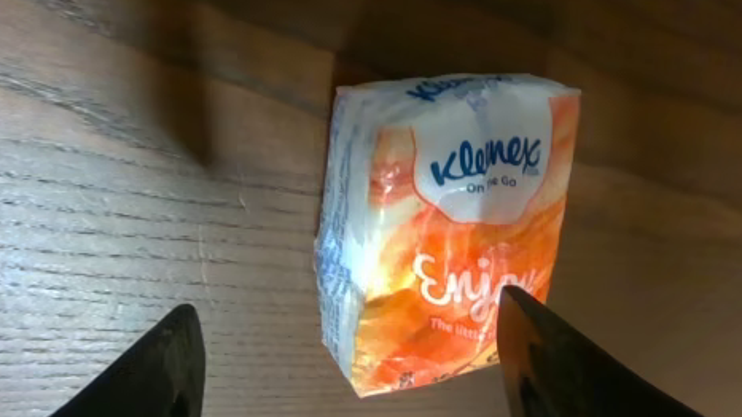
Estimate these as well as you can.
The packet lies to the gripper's right.
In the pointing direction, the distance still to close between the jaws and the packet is 0.022 m.
